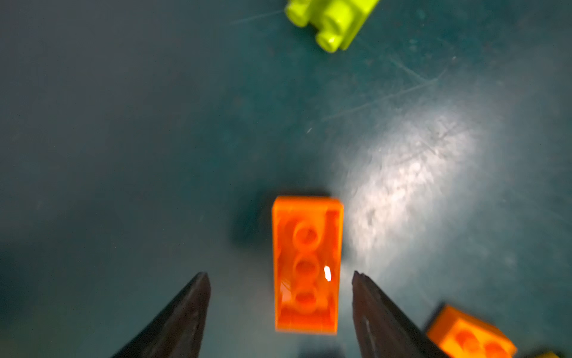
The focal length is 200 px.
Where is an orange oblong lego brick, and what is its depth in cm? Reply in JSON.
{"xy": [307, 263], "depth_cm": 9.3}
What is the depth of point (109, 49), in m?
0.096
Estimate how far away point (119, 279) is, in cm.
12.1
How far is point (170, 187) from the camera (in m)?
0.107
